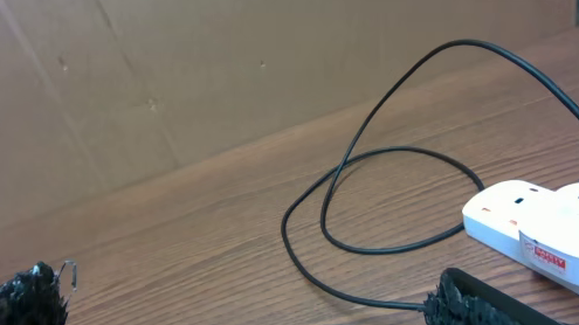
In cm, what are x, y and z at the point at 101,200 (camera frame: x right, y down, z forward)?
(-32.9, 6.7, 63.7)

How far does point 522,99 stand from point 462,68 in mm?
147

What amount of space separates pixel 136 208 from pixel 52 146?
0.667 ft

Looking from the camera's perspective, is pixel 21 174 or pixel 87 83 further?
pixel 21 174

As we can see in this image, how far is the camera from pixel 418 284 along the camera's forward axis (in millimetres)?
306

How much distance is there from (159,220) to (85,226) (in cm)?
15.4

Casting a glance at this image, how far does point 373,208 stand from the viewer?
15.67 inches

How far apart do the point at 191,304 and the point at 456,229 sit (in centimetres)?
24.9

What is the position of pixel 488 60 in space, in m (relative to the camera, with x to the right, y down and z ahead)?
(0.306, -0.159, 0.610)

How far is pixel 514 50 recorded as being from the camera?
610mm

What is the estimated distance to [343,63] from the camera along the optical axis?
60.2 cm

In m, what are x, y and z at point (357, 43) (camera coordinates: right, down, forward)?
(0.103, -0.184, 0.591)

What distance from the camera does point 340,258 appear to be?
354 millimetres

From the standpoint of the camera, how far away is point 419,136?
0.49 meters

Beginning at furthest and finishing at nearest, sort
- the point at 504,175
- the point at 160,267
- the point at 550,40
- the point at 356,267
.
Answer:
the point at 550,40 > the point at 160,267 > the point at 504,175 > the point at 356,267

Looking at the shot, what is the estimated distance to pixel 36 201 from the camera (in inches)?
25.78

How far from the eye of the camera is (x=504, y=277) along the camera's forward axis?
290 millimetres

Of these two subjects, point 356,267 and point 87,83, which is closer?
point 356,267

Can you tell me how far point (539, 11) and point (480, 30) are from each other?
88mm

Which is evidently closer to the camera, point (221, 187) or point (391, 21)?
point (221, 187)

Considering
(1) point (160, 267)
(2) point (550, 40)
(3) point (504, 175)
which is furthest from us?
(2) point (550, 40)

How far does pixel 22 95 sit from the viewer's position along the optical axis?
571mm

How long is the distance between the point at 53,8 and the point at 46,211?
0.36m
